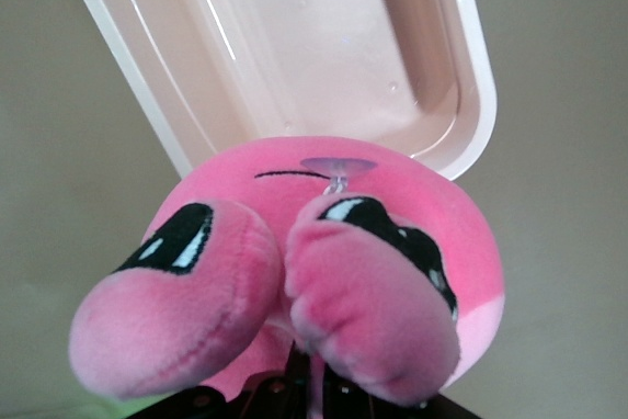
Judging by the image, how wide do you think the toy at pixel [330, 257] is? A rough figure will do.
9 centimetres
